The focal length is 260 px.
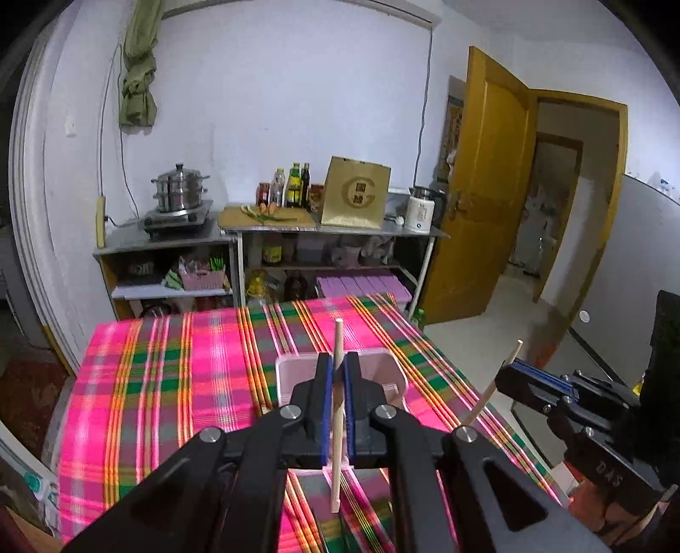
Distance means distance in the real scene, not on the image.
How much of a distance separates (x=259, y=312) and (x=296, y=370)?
31.7cm

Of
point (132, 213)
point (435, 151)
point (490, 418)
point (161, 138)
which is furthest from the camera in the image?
point (435, 151)

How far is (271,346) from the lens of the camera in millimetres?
501

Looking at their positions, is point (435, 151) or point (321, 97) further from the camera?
point (435, 151)

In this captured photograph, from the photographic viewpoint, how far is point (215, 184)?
50.51 inches

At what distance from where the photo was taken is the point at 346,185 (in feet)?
3.54

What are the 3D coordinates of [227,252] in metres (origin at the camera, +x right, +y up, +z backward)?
(-0.503, 0.183, -1.128)

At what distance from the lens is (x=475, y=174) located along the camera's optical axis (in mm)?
1291

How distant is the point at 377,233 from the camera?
1.22m

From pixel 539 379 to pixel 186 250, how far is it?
1.30 meters

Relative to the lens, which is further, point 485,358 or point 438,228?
point 485,358

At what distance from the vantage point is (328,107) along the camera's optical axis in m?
1.23

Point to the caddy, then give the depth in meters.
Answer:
(395,374), 0.310 meters

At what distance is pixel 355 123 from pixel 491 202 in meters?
1.01

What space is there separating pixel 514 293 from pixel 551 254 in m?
0.68

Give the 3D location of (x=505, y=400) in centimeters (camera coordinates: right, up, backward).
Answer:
(98.4, -63.0, -119.5)

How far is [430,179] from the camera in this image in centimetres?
164.7

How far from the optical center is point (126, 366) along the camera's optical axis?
0.37m
